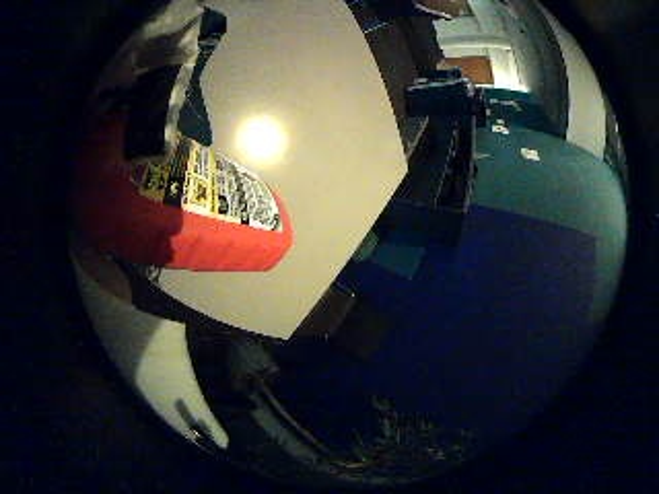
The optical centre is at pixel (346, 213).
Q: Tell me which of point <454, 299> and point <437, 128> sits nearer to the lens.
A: point <454, 299>
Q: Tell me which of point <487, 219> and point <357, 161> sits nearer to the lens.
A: point <357, 161>
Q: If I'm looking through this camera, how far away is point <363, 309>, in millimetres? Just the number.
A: 1174
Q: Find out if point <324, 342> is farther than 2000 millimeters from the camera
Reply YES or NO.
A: NO
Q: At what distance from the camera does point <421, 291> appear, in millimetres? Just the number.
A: 1172
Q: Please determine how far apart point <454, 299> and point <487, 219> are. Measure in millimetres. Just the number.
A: 843
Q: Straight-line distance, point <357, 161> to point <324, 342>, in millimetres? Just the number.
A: 1683
